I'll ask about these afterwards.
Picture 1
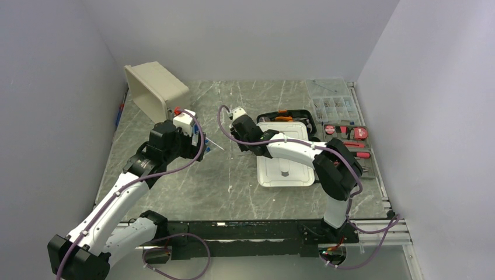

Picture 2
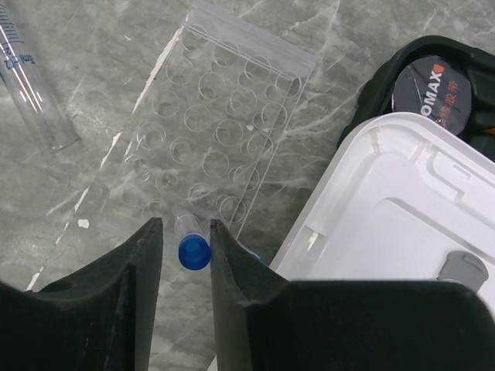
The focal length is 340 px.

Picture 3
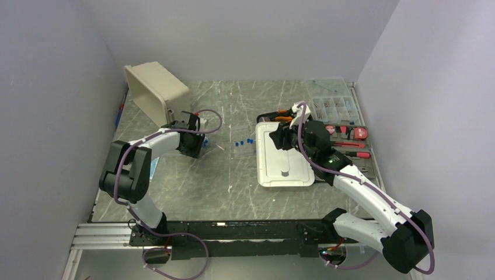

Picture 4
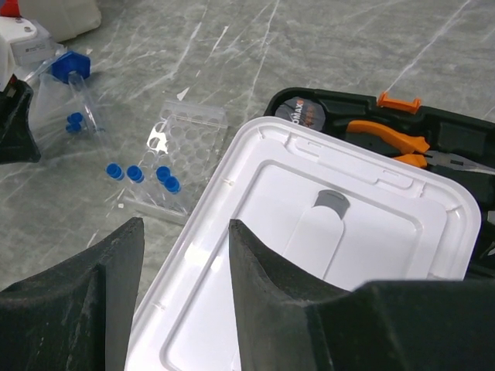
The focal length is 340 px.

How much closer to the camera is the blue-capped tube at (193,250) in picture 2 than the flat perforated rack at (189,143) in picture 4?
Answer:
27 centimetres
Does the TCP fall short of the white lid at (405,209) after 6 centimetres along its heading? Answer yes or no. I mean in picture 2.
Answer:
no
